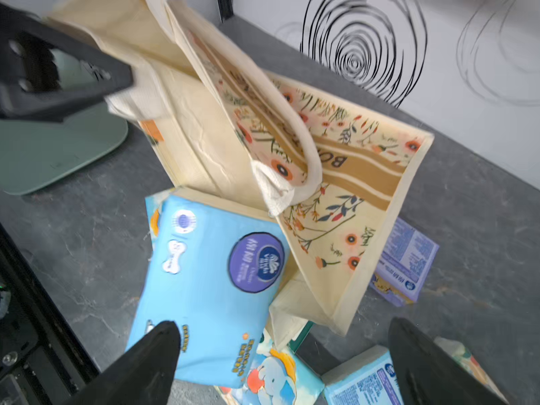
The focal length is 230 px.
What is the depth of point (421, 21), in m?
0.43
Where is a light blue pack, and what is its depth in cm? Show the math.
Position in the image: (221, 252)
Opposite edges: (147, 274), (268, 314)
Apparent span = √((268 − 147)² + (314 − 274)²) = 127 px
Real span ≈ 9.7 cm
Distance = focal length × real span ÷ apparent span = 230 × 9.7 ÷ 127 = 17.6 cm
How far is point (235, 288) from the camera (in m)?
0.17
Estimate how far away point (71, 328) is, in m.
0.34
